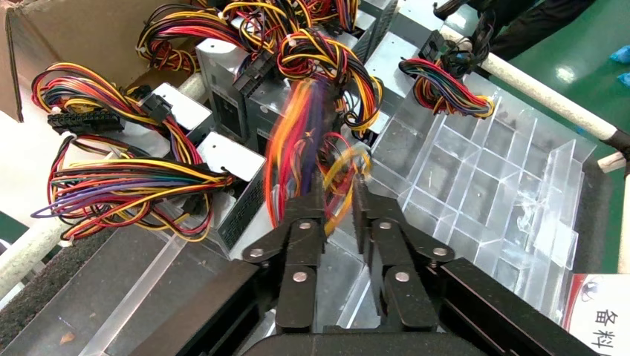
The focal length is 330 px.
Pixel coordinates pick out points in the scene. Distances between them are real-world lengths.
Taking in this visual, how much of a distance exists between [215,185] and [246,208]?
0.179ft

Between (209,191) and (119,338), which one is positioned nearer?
(209,191)

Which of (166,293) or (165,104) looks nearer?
(165,104)

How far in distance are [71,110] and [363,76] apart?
0.260 metres

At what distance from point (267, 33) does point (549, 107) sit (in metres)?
0.536

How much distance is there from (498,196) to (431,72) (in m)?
0.280

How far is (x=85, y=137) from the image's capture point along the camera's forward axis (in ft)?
0.947

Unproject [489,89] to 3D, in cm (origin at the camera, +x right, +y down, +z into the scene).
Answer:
(32.3, -17.3, 60.5)

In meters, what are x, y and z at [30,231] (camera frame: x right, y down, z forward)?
(-0.291, 0.051, 0.326)

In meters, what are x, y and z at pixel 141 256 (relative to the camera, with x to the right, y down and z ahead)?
(-0.221, 0.094, 0.405)

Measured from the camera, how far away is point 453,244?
1.597 feet

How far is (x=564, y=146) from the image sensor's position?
60.4 centimetres

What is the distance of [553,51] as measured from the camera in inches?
83.36

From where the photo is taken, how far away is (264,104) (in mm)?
350

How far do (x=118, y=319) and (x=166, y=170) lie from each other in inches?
9.32

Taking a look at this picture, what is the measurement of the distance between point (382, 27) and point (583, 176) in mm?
475

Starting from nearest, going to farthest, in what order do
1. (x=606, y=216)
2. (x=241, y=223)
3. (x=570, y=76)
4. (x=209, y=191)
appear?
(x=209, y=191) < (x=241, y=223) < (x=606, y=216) < (x=570, y=76)

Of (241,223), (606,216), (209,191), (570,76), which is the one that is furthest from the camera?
(570,76)

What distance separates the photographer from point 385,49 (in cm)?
42.1

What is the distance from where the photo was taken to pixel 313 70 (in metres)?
0.318

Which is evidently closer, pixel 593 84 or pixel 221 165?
pixel 221 165

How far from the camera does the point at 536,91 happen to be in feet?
1.867

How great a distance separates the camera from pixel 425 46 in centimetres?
41.2
